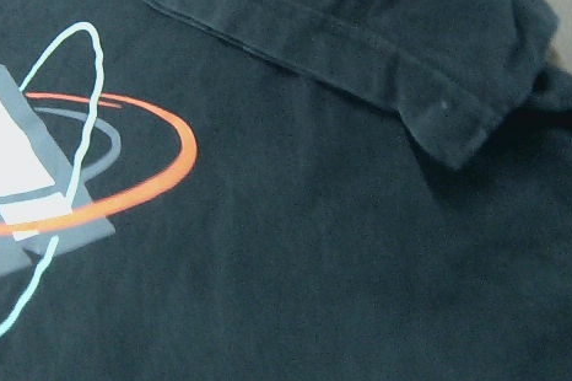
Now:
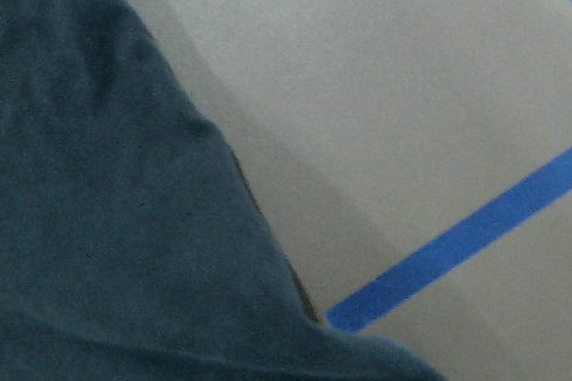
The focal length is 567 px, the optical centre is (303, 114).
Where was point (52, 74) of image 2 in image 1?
out of view
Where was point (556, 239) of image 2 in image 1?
out of view
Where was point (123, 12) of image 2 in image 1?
out of view
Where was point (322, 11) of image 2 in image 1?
out of view
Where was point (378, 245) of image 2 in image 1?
out of view
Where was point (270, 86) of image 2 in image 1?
out of view
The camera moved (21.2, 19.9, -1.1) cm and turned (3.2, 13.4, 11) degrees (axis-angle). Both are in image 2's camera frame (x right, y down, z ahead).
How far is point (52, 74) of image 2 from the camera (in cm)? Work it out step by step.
In image 1: out of view, so can't triangulate
Estimated depth ≈ 19.0 cm
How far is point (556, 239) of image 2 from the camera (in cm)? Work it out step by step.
In image 1: out of view, so can't triangulate
Estimated depth ≈ 16.5 cm
